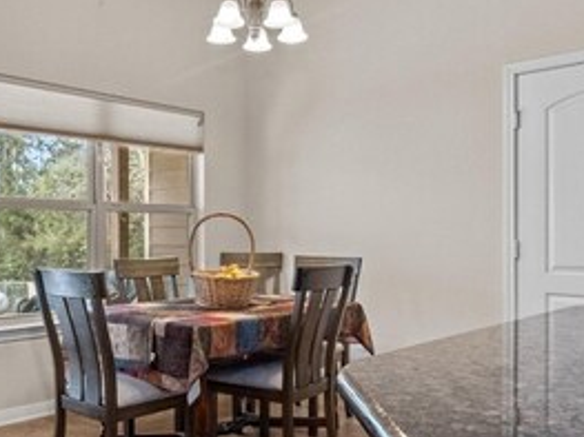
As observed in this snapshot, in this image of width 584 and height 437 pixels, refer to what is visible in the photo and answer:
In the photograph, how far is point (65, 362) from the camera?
2.73 m

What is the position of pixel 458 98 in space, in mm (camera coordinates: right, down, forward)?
(963, -701, 4145)

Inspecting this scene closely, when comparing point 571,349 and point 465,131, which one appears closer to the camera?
point 571,349

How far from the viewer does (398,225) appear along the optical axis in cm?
435

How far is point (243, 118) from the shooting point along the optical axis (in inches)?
202

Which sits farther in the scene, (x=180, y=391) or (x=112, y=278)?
(x=112, y=278)

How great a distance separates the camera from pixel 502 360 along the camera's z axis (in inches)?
40.0

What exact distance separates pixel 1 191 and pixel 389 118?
2445 millimetres

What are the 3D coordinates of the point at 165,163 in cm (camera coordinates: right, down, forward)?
(-92, -39, 468)

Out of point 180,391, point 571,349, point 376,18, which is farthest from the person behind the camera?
point 376,18

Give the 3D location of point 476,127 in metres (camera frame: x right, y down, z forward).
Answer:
(1.05, -0.52, 4.06)

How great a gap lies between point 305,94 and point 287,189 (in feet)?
2.26

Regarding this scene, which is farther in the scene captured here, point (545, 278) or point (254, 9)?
point (545, 278)

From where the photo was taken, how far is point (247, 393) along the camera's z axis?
276cm

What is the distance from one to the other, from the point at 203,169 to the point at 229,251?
63 cm

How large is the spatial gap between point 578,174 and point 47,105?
298cm

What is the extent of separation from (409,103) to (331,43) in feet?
2.53

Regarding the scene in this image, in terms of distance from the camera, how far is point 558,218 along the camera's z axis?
377cm

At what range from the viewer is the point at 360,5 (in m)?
4.59

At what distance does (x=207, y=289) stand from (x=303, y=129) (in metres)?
2.08

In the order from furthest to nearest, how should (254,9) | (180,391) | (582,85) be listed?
(582,85)
(254,9)
(180,391)

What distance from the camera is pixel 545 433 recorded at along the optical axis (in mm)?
650

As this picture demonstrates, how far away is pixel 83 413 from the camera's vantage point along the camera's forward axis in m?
2.55
